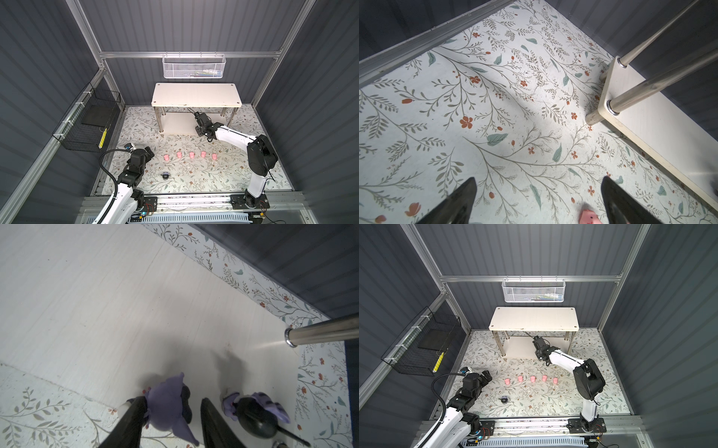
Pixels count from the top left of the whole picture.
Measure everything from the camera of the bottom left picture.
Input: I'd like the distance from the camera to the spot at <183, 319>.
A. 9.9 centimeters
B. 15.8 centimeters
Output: B
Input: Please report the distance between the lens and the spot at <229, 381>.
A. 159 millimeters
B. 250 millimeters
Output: A
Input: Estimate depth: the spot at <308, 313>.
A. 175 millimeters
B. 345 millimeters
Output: B
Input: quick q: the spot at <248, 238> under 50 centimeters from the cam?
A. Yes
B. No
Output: A
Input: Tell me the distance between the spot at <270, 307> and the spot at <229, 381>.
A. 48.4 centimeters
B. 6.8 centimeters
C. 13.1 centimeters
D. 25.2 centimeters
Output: D
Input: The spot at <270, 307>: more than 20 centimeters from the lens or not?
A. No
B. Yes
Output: B
